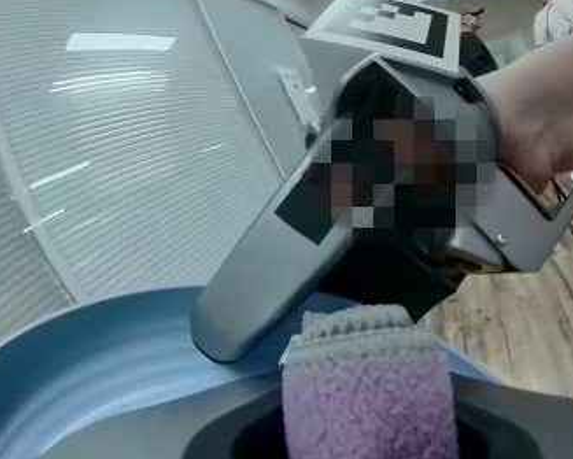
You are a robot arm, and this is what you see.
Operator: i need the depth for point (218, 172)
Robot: It's 112.3 cm away.
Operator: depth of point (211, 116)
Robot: Around 116.1 cm.
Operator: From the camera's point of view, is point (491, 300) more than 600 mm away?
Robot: Yep.
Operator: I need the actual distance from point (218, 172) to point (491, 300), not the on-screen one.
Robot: The distance is about 148.3 cm.
